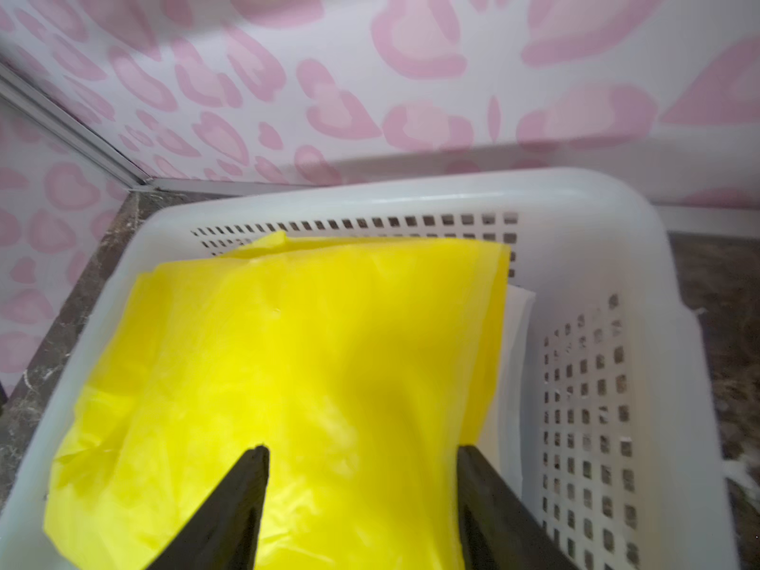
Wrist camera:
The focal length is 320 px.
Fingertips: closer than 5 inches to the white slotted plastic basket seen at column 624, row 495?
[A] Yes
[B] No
A
